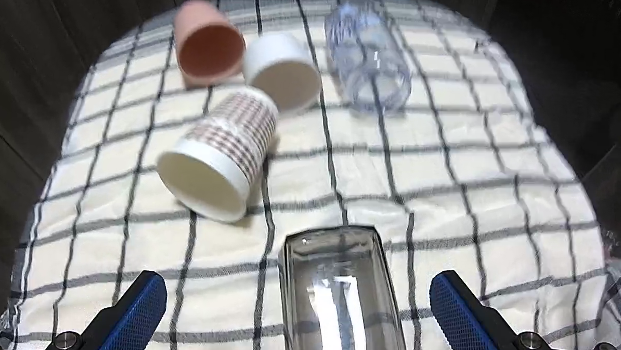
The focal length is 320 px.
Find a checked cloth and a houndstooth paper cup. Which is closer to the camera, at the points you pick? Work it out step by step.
Checked cloth: at (458, 180), depth: about 25.6 cm
Houndstooth paper cup: at (210, 171), depth: about 19.8 cm
Comparison: 19.8 < 25.6
Answer: houndstooth paper cup
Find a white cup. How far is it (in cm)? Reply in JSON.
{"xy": [280, 67], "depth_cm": 25.4}
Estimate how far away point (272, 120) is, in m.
0.254
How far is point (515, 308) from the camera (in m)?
0.191
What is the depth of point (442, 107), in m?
0.304
